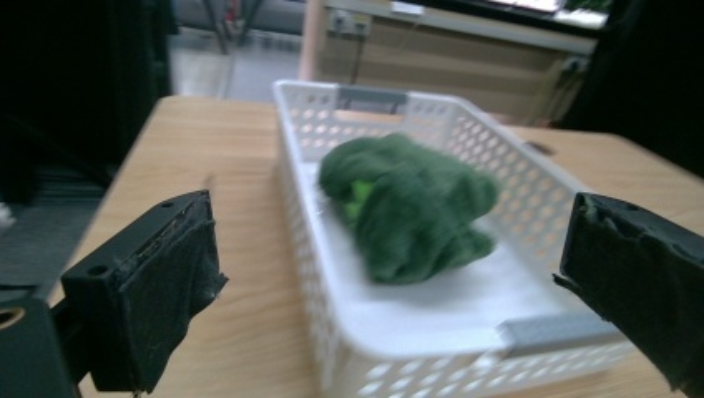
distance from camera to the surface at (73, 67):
109.3 centimeters.
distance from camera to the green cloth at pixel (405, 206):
24.3 centimeters.
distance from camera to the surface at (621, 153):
61.3 centimeters.
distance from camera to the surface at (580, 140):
63.7 centimeters.
